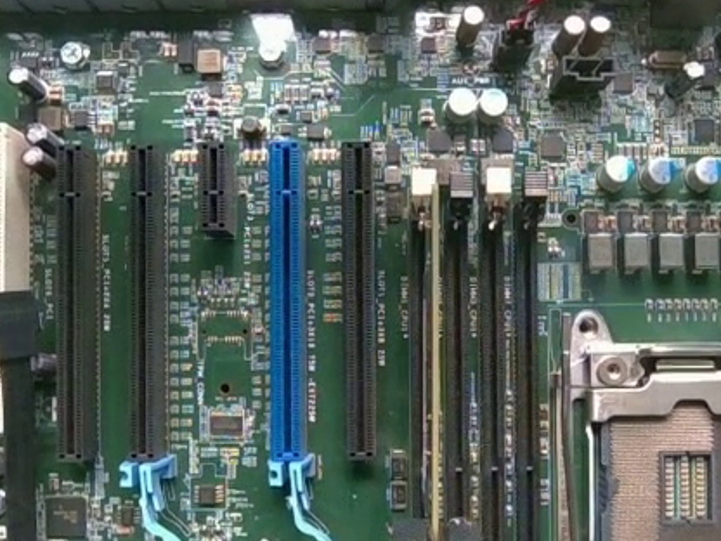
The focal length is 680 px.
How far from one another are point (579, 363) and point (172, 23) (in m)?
0.160

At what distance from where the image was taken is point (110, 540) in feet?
0.656

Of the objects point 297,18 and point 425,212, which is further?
point 297,18

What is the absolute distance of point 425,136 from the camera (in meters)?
0.210

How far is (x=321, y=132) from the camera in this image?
21.1cm

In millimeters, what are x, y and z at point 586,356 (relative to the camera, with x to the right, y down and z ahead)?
(67, 25, 198)

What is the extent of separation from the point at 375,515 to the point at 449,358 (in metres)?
0.052

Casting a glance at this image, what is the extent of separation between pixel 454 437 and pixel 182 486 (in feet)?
0.270

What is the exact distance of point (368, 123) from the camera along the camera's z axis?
0.693 ft

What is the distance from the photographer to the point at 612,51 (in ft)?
0.692

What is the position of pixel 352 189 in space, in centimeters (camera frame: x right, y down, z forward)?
(-0.2, -2.3, 20.2)

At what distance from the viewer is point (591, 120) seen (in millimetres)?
209

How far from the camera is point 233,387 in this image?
0.668ft

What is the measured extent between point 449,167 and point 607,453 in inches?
3.81

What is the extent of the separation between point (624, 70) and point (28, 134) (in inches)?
6.98

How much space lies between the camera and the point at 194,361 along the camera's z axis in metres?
0.205

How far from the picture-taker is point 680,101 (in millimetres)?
209

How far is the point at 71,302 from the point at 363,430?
0.093 metres

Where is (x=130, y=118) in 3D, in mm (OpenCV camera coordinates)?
(-69, -45, 214)

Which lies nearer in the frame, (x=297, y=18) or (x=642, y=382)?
(x=642, y=382)
